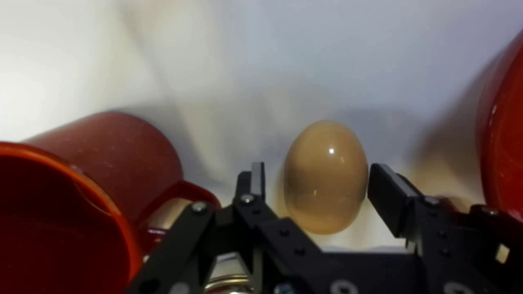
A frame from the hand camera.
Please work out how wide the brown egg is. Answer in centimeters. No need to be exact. 5
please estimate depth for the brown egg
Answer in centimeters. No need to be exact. 15
